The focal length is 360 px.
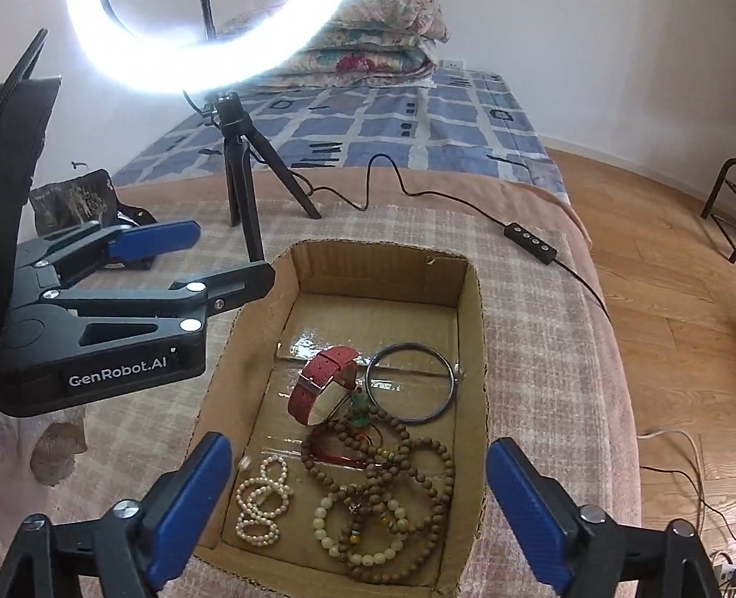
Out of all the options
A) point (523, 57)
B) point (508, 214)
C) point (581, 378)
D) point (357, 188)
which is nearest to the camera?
point (581, 378)

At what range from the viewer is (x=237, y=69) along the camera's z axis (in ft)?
0.827

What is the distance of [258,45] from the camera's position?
23.5 centimetres

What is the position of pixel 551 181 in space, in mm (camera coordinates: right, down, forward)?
(316, -209, 545)

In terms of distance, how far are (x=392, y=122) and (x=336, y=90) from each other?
34.7 cm

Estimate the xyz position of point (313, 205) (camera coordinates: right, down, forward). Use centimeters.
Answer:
(-6.8, -11.9, 44.7)

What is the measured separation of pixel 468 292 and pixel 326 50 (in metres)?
0.976

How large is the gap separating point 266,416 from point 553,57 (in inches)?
64.19

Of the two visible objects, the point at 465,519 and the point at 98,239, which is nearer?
the point at 98,239

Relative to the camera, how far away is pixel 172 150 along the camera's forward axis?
0.751m

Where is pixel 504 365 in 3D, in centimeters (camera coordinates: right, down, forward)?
(11.7, 5.5, 28.8)

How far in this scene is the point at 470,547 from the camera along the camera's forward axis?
147 millimetres

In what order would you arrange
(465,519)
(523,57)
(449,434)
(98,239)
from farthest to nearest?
(523,57), (449,434), (465,519), (98,239)

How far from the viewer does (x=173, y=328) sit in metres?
0.106

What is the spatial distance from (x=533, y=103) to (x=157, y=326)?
1670mm

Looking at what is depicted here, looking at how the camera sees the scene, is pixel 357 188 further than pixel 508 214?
Yes

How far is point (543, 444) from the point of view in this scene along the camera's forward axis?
0.240 m

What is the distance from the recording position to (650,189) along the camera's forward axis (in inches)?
48.18

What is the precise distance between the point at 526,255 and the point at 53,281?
0.423 meters

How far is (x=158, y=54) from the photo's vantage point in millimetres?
225

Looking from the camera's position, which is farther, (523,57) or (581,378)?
(523,57)

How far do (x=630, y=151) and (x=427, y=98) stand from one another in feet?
3.799

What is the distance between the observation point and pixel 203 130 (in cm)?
81.8
